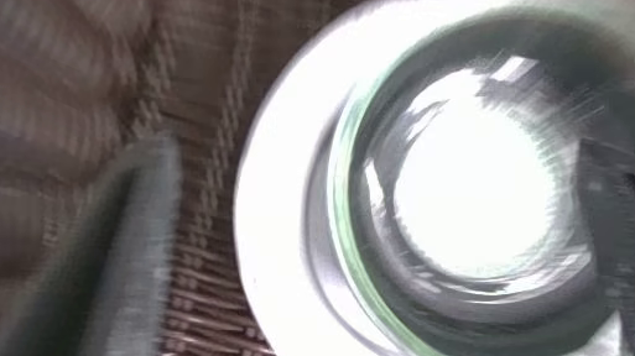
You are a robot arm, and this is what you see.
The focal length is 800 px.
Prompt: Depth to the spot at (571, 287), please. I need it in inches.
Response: Roughly 7.9 in.

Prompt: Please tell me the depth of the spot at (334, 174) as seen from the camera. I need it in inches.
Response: Roughly 7.7 in.

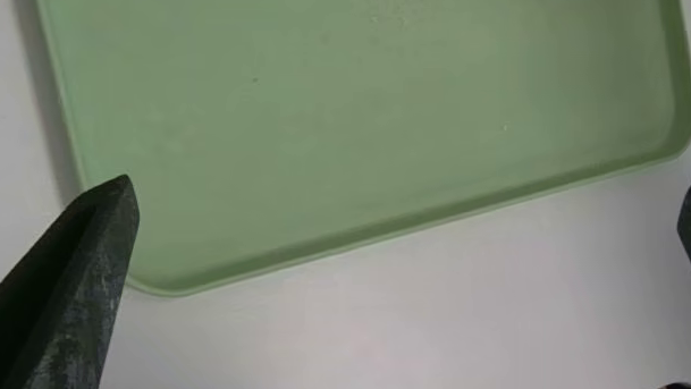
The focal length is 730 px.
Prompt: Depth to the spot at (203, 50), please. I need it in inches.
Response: Roughly 13.0 in.

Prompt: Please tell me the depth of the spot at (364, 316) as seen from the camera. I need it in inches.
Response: Roughly 14.3 in.

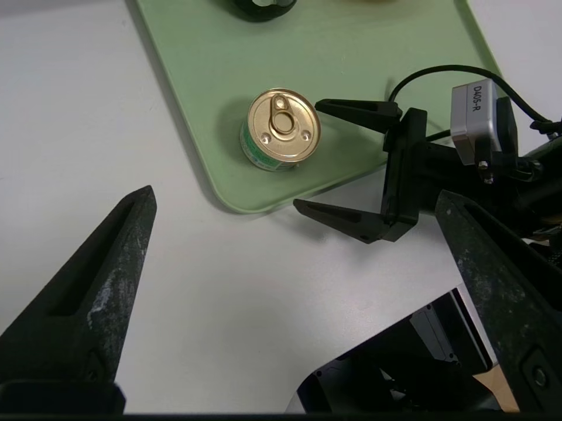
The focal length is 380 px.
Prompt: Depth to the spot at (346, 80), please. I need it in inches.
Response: Roughly 15.4 in.

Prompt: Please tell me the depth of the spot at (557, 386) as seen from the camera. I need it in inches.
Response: Roughly 2.9 in.

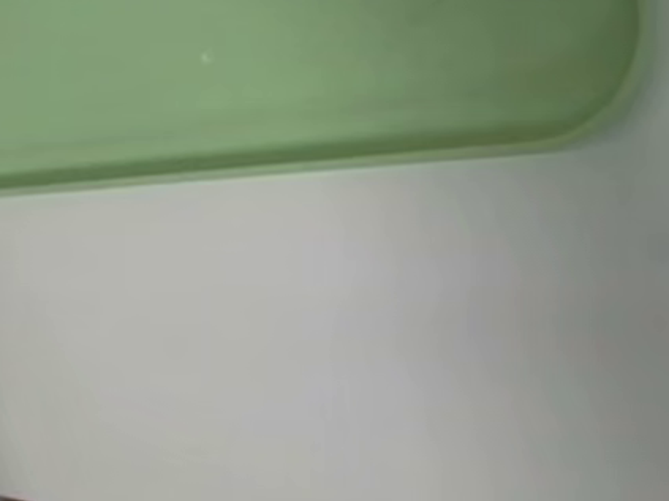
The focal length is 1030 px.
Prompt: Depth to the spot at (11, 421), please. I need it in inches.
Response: Roughly 17.9 in.

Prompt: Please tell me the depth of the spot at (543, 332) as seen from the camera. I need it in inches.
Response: Roughly 12.3 in.

